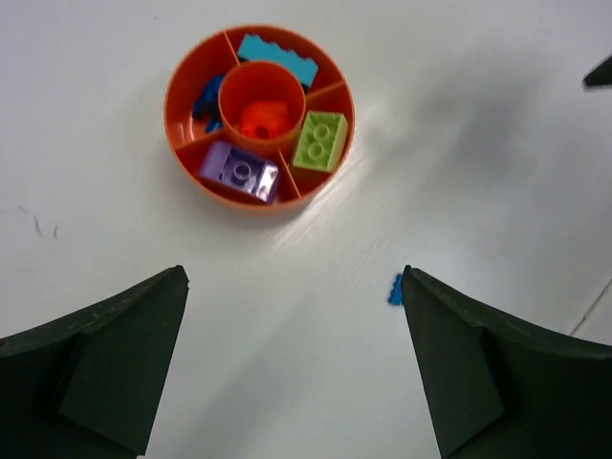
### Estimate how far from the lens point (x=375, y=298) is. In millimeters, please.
Approximately 385 mm.

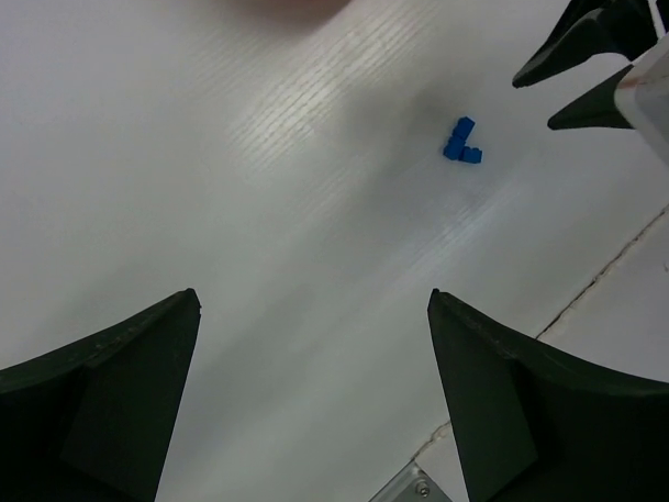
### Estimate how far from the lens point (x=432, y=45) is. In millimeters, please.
Approximately 322 mm.

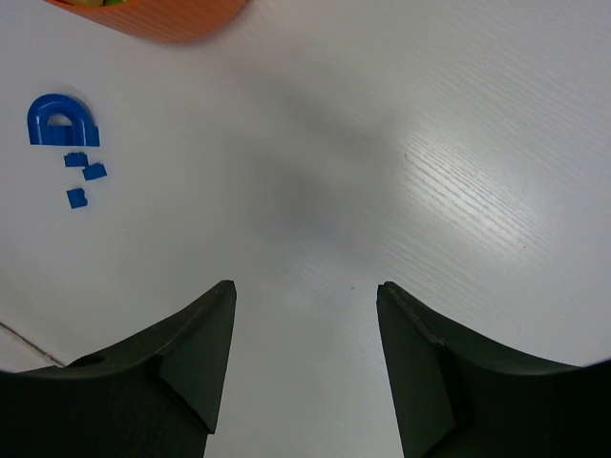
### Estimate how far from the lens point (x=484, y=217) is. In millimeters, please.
Approximately 267 mm.

